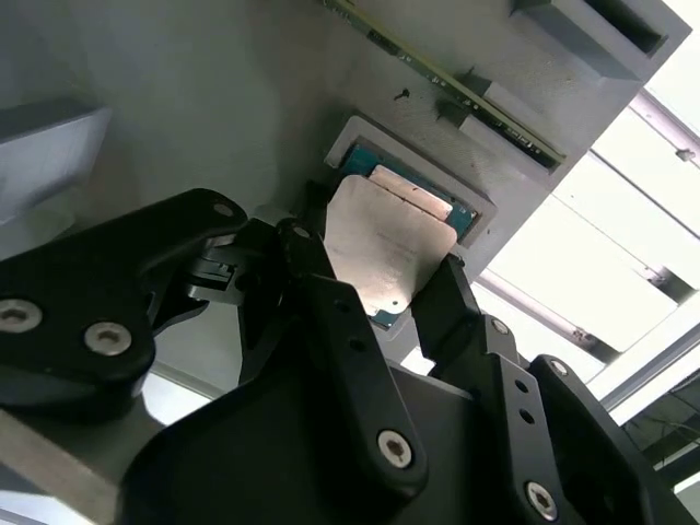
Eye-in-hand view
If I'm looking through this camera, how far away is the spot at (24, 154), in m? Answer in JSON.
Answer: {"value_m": 0.111}
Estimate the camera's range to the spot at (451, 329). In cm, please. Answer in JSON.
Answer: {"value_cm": 13.1}
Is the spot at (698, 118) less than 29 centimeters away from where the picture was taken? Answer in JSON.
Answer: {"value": true}
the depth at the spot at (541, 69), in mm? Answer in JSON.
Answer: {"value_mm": 134}
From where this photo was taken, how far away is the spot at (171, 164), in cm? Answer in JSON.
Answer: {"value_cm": 14.9}
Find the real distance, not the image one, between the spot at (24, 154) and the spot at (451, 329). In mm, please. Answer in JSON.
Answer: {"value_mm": 127}
